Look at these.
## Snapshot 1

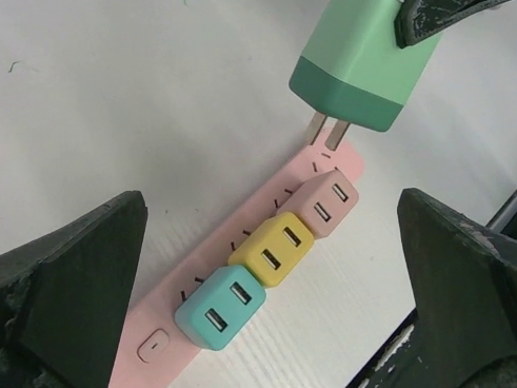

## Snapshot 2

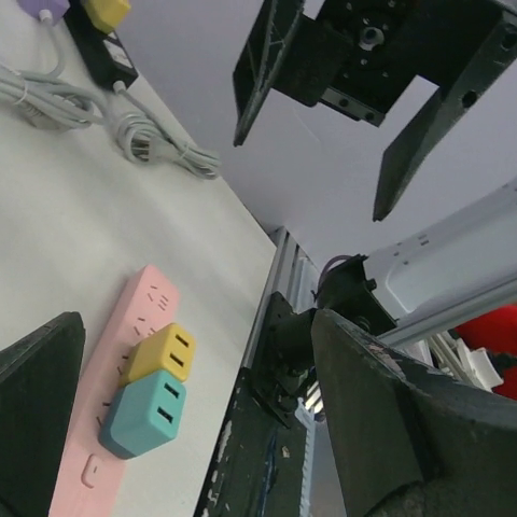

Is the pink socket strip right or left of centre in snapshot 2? left
